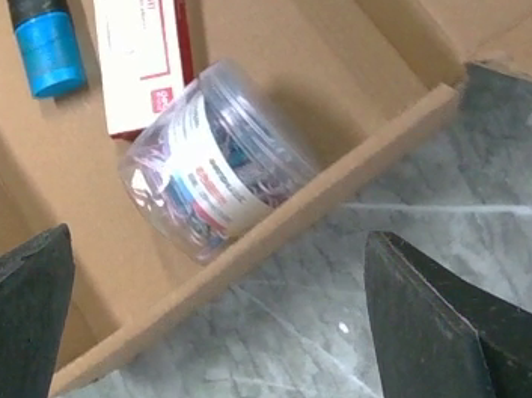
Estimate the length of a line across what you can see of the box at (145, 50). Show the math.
Real size ~ 4.0 cm
Opposite edges: (99, 56), (190, 45)
Size in pixels = sqrt((190 - 99)**2 + (56 - 45)**2) = 92 px
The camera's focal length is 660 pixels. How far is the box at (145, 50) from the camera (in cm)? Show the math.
Depth = focal length * real size / size in pixels = 660 * 4.0 / 92 = 28.7 cm
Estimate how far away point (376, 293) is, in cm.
13.6
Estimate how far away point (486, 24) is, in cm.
19.3
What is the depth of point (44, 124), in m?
0.305
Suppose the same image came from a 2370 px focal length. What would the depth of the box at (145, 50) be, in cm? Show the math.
Depth = focal length * real size / size in pixels = 2370 * 4.0 / 92 = 103.0 cm
